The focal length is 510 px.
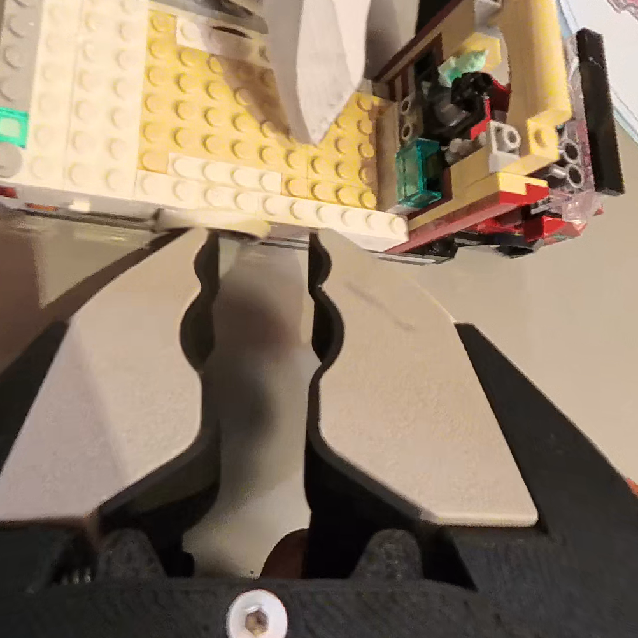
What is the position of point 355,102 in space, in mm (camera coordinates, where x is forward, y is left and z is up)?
(154, -11, 69)

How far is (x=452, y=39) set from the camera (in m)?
0.137

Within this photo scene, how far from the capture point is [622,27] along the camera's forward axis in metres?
0.259

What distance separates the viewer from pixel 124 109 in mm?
118

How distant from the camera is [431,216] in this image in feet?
0.481

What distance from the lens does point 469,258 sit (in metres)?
0.197

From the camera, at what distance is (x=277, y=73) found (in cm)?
12.0

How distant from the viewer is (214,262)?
0.119m

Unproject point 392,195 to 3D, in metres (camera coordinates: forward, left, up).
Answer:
(0.149, -0.020, 0.038)

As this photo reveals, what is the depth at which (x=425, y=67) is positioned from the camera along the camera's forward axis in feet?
0.482

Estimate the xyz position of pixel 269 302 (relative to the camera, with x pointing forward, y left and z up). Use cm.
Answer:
(15.6, 1.6, 0.7)

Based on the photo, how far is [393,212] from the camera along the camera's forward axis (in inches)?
6.00
